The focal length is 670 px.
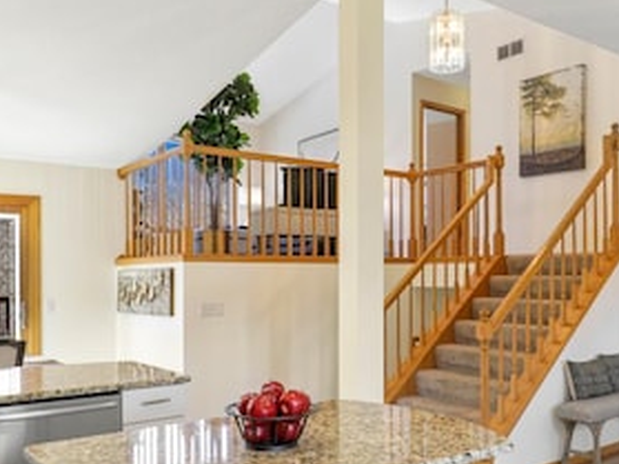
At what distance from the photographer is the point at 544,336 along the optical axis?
5.13 meters

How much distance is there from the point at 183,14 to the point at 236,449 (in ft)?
10.1

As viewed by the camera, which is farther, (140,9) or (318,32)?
(318,32)

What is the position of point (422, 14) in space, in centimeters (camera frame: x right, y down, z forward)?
(142, -266, 845)

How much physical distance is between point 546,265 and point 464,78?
12.7 feet

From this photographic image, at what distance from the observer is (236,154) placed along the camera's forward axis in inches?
218

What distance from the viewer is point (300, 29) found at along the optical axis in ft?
28.6

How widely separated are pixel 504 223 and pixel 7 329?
5.25 metres

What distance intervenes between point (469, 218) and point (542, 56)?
1.98 metres

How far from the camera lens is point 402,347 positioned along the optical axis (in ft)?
21.6

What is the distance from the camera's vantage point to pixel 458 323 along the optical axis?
5759mm

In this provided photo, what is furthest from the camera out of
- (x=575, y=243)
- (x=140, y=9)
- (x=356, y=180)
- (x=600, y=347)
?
(x=575, y=243)

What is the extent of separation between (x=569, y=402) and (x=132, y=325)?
3784 mm

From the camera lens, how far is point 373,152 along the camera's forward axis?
3.02m

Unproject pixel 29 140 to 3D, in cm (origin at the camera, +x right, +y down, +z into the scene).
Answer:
(-229, -73, 576)

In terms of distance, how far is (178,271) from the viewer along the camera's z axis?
5221 millimetres

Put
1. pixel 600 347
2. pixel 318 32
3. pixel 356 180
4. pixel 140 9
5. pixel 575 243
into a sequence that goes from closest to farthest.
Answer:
pixel 356 180, pixel 140 9, pixel 600 347, pixel 575 243, pixel 318 32

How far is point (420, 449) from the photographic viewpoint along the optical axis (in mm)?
1851

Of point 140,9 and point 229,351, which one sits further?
point 229,351

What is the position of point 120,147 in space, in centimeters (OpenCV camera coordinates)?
(-164, -72, 606)

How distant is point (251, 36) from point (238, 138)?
1603 millimetres

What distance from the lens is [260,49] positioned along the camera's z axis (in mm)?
4719

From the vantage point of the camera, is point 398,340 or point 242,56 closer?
point 242,56
